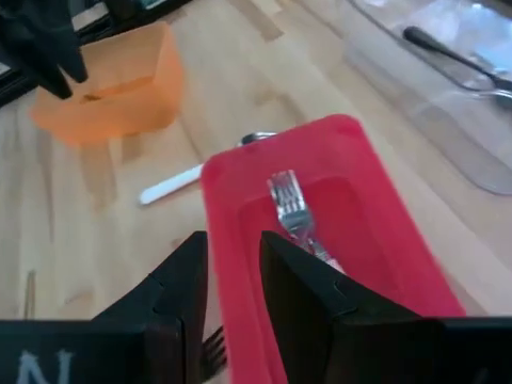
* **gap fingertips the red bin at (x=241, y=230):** 203 millimetres
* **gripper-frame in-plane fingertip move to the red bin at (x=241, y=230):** 18 millimetres to the right and 88 millimetres down
